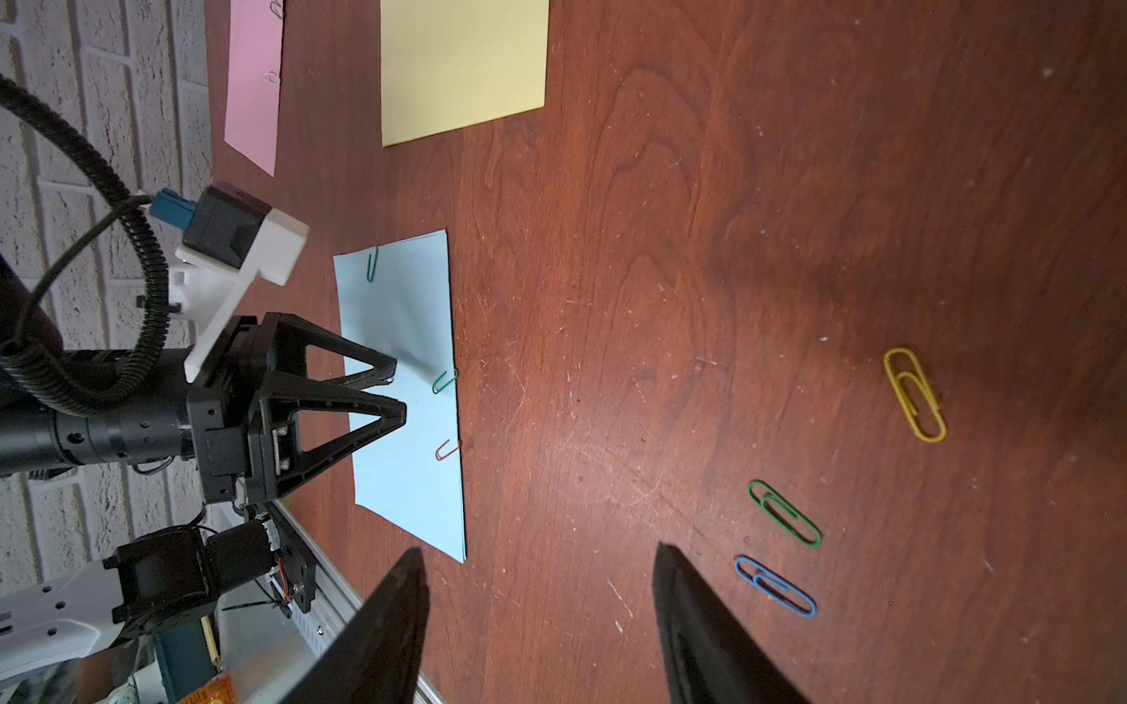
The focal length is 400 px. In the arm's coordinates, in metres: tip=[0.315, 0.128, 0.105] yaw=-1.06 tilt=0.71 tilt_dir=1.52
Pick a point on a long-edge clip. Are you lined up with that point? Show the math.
Long-edge clip: pixel (772, 497)
Spot straight below the gripper: (677, 448)
Error right in the image ≈ 0.037 m
Error up in the image ≈ -0.009 m
Image right, in the arm's axes = (cos(yaw), sin(yaw)) = (cos(-1.06), sin(-1.06)) = (0.489, -0.872)
Image up, in the arm's axes = (-sin(yaw), cos(yaw)) = (0.872, 0.489)
Move = error right × image right + error up × image up = 0.037 × (0.489, -0.872) + (-0.009) × (0.872, 0.489) = (0.010, -0.037) m
New position = tip + move = (0.315, 0.128) + (0.010, -0.037) = (0.325, 0.091) m
Length of the move = √(0.010² + (-0.037)²) = 0.038 m
Lined up (within 0.02 m)? 0.038 ≥ 0.02, so no
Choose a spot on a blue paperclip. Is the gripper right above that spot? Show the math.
Blue paperclip: pixel (780, 588)
Spot straight below the gripper: (677, 448)
Error right in the image ≈ 0.041 m
Error up in the image ≈ -0.043 m
Image right, in the arm's axes = (cos(yaw), sin(yaw)) = (cos(-1.06), sin(-1.06)) = (0.489, -0.872)
Image up, in the arm's axes = (-sin(yaw), cos(yaw)) = (0.872, 0.489)
Move = error right × image right + error up × image up = 0.041 × (0.489, -0.872) + (-0.043) × (0.872, 0.489) = (-0.017, -0.057) m
New position = tip + move = (0.315, 0.128) + (-0.017, -0.057) = (0.298, 0.071) m
Length of the move = √((-0.017)² + (-0.057)²) = 0.059 m
Lined up (within 0.02 m)? 0.059 ≥ 0.02, so no
